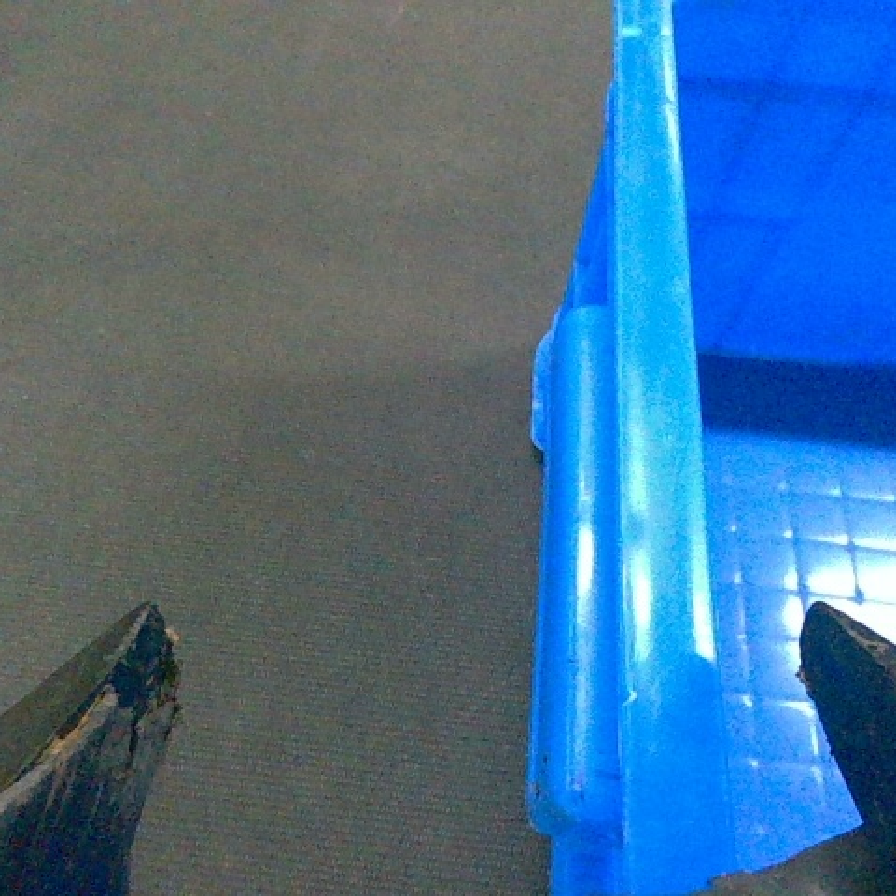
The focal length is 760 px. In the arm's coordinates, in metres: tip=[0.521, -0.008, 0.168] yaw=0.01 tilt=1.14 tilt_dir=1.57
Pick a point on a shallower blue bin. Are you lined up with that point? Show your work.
Shallower blue bin: pixel (826, 232)
Going straight down, the gripper lands at: (457, 836)
Offset right in the image ≈ 0.136 m
Offset up in the image ≈ 0.177 m
Image right, in the arm's axes = (cos(yaw), sin(yaw)) = (cos(0.01), sin(0.01)) = (1.000, 0.010)
Image up, in the arm's axes = (-sin(yaw), cos(yaw)) = (-0.010, 1.000)
Move = offset right × image right + offset up × image up = 0.136 × (1.000, 0.010) + 0.177 × (-0.010, 1.000) = (0.134, 0.178) m
Target = tip + move = (0.521, -0.008) + (0.134, 0.178) = (0.655, 0.170) m
Distance to move = √(0.134² + 0.178²) = 0.223 m
Lined up (within 0.02 m)? 0.223 ≥ 0.02, so no
